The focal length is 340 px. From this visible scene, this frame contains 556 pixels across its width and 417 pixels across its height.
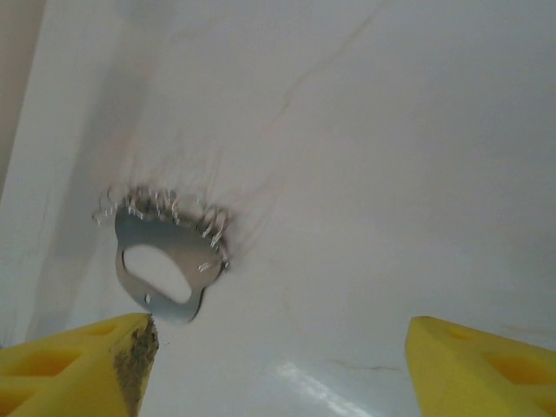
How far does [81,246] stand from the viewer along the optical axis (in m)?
0.363

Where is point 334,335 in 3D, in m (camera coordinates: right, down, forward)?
(0.030, 0.066, 0.177)

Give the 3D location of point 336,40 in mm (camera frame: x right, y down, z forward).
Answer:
(36, -99, 200)

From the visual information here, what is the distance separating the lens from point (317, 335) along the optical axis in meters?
0.183

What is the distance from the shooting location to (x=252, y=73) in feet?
0.785

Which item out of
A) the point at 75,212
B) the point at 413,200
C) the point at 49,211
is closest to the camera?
the point at 413,200

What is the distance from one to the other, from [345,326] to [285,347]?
0.041m

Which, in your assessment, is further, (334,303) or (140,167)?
(140,167)

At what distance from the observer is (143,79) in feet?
1.081

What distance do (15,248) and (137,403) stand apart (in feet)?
1.748

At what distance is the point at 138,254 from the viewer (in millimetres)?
296

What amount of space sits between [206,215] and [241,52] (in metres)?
0.122

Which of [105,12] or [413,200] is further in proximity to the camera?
[105,12]

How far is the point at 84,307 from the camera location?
0.342 metres

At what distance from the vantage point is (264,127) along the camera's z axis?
0.740 ft

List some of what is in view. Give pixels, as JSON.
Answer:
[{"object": "keyring", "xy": [187, 252]}]

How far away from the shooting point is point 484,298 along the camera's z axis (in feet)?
0.458

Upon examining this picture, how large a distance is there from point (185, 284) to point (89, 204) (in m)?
0.183
